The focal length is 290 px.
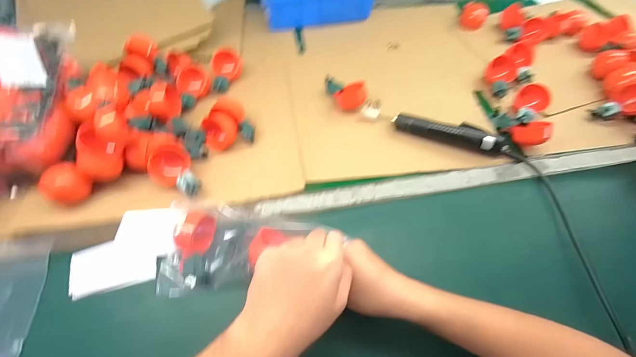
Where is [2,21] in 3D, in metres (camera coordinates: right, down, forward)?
(-0.731, -0.365, 0.673)

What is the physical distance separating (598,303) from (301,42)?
757mm

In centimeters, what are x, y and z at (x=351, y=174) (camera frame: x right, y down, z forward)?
(5.9, -0.7, 52.1)

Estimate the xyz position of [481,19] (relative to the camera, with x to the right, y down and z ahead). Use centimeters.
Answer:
(43.5, -42.2, 77.2)

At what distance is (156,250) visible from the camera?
0.44m

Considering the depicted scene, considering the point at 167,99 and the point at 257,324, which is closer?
the point at 257,324

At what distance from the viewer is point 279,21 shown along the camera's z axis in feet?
2.47

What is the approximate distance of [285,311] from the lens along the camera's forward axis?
0.26 meters

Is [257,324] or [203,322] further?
[203,322]

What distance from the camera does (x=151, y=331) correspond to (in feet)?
1.30

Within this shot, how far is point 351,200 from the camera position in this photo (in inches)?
19.17

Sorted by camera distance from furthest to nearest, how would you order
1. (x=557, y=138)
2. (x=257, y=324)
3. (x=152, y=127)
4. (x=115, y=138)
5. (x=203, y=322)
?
(x=557, y=138) → (x=152, y=127) → (x=115, y=138) → (x=203, y=322) → (x=257, y=324)

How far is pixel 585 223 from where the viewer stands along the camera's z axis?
2.082ft

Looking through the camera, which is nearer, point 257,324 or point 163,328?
point 257,324

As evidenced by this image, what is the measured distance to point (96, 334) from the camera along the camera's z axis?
1.284 ft

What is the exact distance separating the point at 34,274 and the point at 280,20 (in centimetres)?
71.2

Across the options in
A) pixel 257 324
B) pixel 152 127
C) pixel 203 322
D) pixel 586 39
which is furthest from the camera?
pixel 586 39

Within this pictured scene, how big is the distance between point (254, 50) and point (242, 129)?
0.953ft

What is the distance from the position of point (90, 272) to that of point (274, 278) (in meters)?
0.33

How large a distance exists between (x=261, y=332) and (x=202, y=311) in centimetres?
18.8

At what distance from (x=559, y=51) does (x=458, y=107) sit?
0.41m

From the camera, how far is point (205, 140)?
0.54 metres

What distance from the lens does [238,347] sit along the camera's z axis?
249mm
